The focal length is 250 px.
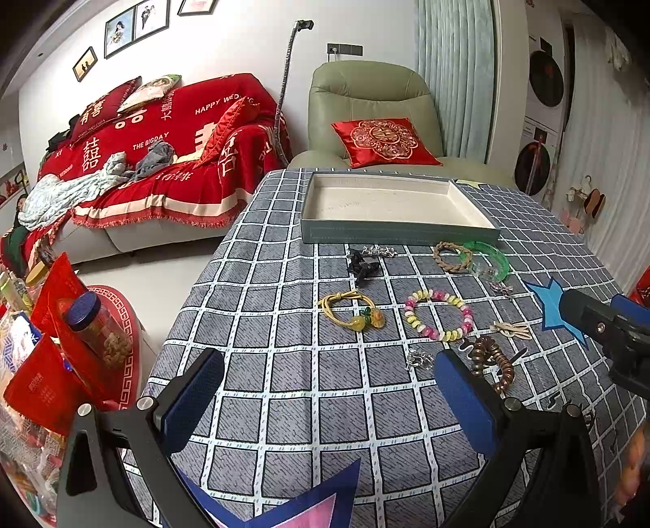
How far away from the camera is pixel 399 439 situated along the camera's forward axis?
0.473 feet

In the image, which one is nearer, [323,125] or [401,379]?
[401,379]

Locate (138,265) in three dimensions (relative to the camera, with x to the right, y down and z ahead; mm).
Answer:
(-1148, -78, 1205)

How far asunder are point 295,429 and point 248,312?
0.13 metres

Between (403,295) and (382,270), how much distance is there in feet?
0.15

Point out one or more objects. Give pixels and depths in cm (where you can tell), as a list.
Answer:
- pastel bead bracelet [439, 314]
- jar [94, 329]
- grey checked cloth [284, 365]: 19.7 cm
- empty grey-green tray [398, 234]: 31.5 cm
- yellow hair tie [351, 310]
- red-covered sofa [183, 188]: 92.1 cm

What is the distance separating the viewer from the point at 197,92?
1.12 m

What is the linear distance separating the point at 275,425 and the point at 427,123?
156.4 centimetres

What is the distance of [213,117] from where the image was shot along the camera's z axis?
121.4cm

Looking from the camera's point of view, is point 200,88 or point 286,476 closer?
point 286,476

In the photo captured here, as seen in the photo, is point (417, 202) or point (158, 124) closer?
point (417, 202)

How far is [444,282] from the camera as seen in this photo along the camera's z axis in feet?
0.88

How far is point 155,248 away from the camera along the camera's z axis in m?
1.32

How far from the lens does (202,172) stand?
0.94 m

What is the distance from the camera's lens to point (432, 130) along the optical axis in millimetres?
1199

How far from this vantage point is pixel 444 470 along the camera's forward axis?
12.0 cm

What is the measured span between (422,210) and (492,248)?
142 millimetres

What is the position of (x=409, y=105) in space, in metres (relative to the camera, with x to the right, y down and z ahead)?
(0.471, -0.994, 1.144)
